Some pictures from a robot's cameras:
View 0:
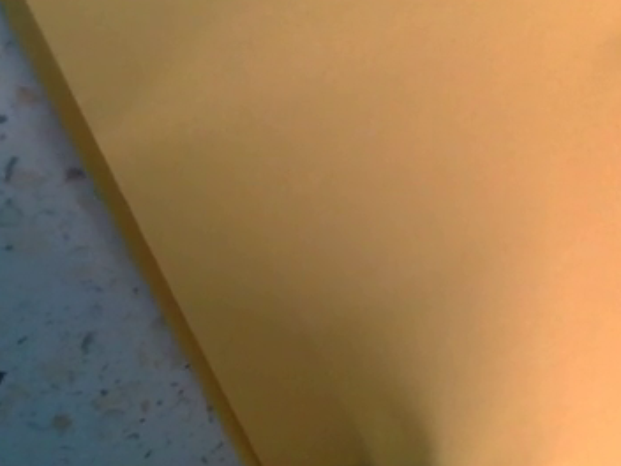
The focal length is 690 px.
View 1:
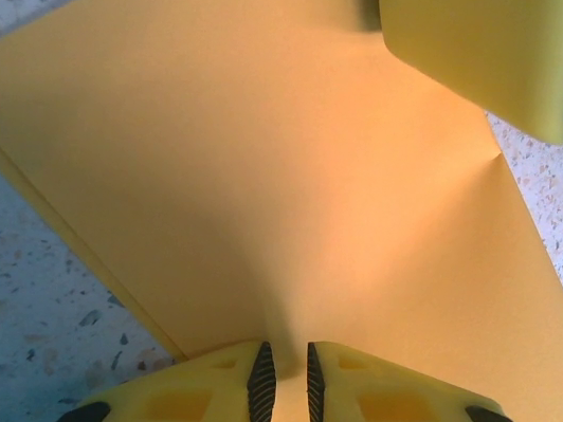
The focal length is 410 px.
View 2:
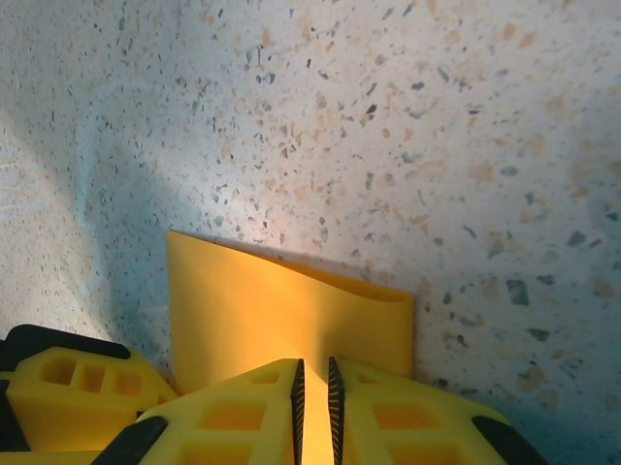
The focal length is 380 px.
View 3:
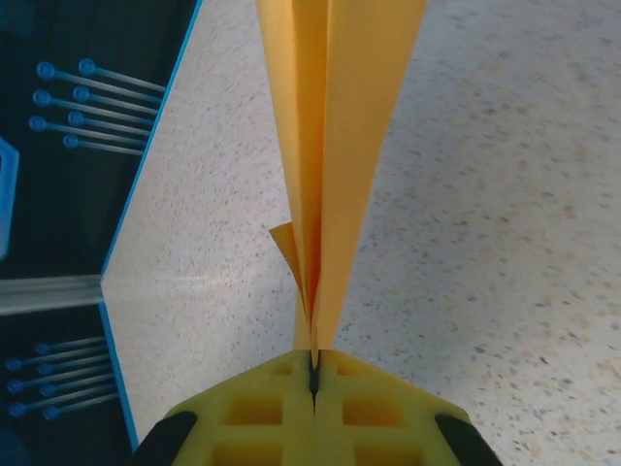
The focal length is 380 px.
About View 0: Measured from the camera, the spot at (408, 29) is 8.3 cm away.
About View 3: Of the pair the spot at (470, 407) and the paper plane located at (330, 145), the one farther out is the spot at (470, 407).
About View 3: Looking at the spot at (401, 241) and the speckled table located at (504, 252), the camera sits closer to the speckled table located at (504, 252).
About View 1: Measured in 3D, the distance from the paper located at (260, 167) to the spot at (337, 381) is 4.1 cm.
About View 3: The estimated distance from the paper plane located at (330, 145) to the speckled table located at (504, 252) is 14.0 cm.
